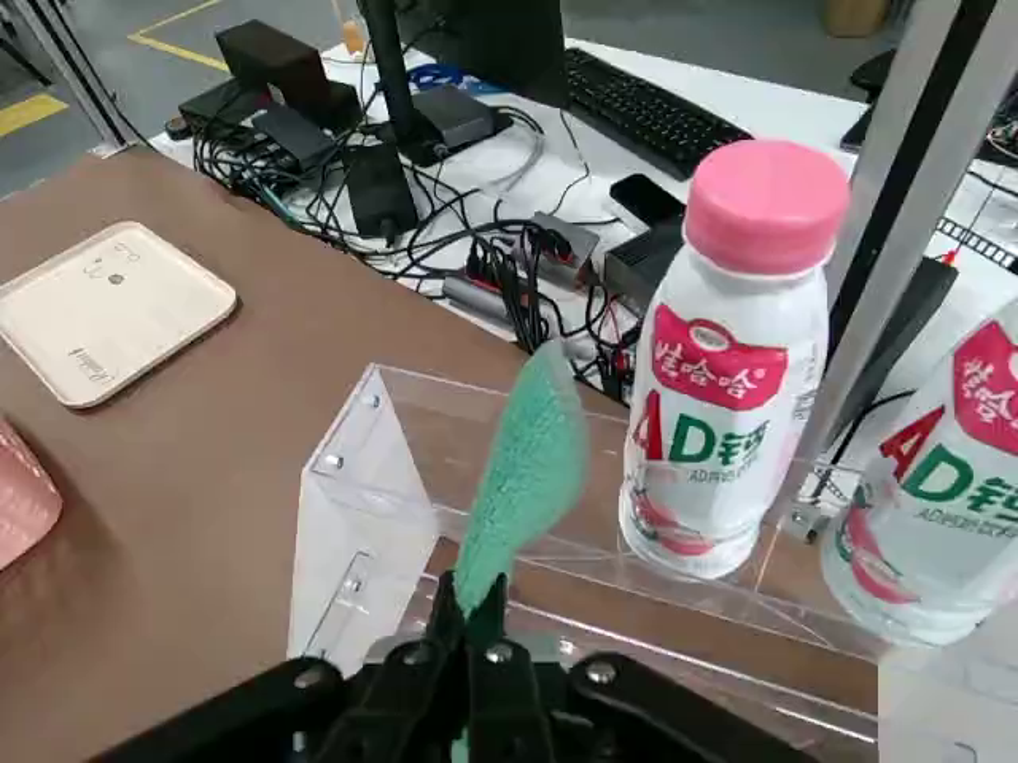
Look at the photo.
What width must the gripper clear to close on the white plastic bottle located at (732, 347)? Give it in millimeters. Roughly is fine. Approximately 57mm
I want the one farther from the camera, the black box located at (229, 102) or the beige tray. The black box
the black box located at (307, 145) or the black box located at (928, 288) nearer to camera The black box located at (928, 288)
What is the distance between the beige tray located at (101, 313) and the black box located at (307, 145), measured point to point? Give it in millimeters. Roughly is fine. Approximately 357mm
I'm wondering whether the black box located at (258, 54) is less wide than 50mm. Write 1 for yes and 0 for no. 0
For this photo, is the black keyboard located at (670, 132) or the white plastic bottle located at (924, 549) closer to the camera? The white plastic bottle
